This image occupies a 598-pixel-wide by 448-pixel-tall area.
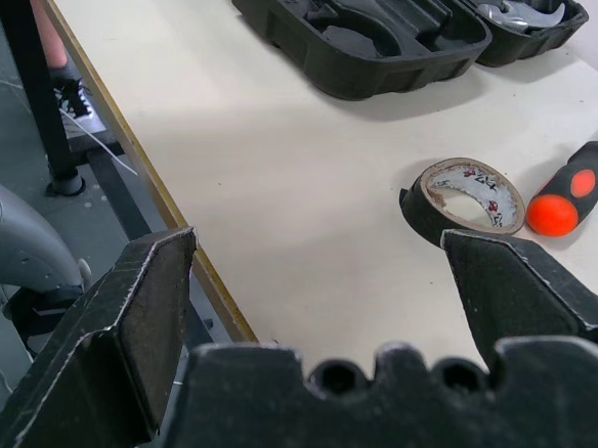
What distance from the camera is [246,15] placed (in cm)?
25.1

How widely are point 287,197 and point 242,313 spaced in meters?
0.059

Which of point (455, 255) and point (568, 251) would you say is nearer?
point (455, 255)

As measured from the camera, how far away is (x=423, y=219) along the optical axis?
0.608ft

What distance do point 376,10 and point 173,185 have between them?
183 mm

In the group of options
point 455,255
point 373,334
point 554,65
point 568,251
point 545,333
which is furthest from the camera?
point 554,65

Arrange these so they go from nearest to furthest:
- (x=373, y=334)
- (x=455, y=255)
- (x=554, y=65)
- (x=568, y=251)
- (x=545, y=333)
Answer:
1. (x=545, y=333)
2. (x=455, y=255)
3. (x=373, y=334)
4. (x=568, y=251)
5. (x=554, y=65)

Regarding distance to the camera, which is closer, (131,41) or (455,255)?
(455,255)

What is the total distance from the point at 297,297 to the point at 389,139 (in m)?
0.114

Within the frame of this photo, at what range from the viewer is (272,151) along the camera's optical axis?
0.641 feet

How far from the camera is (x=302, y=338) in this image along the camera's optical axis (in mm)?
143

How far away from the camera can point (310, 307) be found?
151 mm

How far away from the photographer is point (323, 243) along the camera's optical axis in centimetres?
17.0

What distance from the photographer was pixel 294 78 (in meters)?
0.236

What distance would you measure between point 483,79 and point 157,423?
312 millimetres

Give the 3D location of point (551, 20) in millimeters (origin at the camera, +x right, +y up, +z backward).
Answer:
(203, 163, -327)

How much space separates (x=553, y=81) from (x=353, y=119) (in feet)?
0.686

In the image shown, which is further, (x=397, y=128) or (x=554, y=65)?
(x=554, y=65)

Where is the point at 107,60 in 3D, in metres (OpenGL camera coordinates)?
(-0.098, 0.084, -0.205)

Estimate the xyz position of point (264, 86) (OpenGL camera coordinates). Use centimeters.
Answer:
(-1.9, 7.6, -22.5)

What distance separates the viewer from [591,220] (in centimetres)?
22.3

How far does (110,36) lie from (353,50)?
135mm

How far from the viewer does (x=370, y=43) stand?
24.1cm
